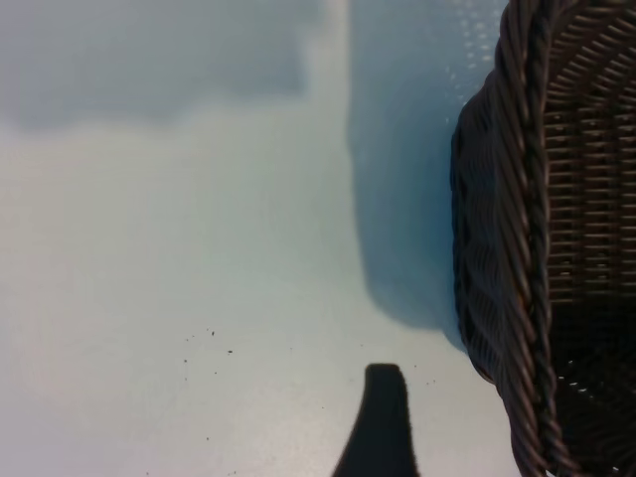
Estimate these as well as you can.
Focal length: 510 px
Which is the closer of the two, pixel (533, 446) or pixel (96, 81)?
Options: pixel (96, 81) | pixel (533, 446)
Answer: pixel (533, 446)
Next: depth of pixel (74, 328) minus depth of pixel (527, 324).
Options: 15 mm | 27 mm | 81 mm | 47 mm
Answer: 81 mm
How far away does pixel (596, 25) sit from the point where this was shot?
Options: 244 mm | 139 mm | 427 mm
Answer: 244 mm
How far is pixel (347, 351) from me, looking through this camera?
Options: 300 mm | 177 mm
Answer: 300 mm
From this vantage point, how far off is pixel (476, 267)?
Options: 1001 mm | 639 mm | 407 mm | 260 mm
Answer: 260 mm
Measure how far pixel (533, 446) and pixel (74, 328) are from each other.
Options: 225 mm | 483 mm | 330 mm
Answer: 225 mm
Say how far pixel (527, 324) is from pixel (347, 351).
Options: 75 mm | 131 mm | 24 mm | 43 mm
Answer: 131 mm
